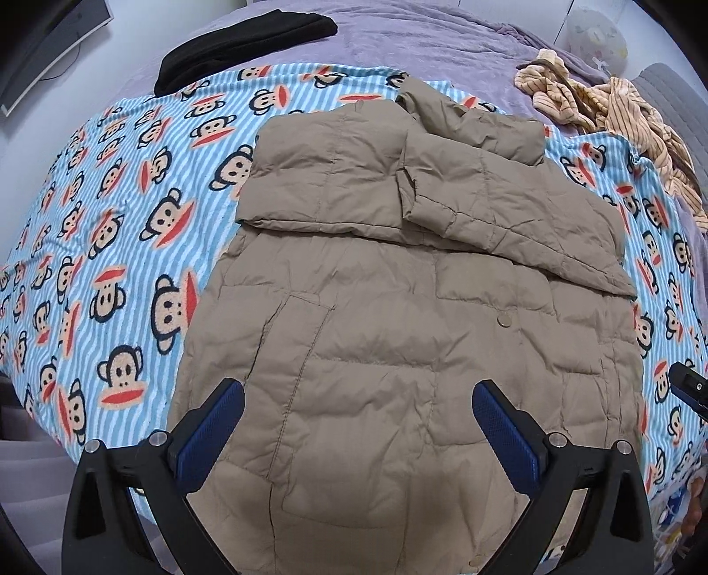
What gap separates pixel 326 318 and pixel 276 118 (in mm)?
263

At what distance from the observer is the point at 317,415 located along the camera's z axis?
0.19 meters

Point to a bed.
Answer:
(421, 40)

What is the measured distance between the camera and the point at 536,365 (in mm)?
204

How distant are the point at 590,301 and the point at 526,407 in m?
0.17

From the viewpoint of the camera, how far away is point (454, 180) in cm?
26.4

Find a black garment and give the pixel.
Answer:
(248, 40)

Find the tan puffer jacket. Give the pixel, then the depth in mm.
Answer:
(398, 354), 196 mm

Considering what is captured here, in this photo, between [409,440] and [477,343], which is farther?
[477,343]

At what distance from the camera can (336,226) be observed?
24.0 centimetres

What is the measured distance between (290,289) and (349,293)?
0.05 metres

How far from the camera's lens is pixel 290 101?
34.1 cm

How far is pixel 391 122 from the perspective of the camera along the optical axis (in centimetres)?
28.3

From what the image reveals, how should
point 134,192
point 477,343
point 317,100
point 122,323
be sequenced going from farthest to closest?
point 317,100, point 134,192, point 122,323, point 477,343

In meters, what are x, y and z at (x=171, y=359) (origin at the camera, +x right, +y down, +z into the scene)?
(-0.184, 0.057, 0.223)

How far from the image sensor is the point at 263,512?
0.16 meters

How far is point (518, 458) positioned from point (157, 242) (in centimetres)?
36.9

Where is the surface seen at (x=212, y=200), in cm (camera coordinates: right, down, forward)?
(-17.1, -12.1, 27.7)

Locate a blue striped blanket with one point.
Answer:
[110,220]

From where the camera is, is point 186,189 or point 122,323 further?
point 186,189

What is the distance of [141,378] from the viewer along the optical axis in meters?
0.22
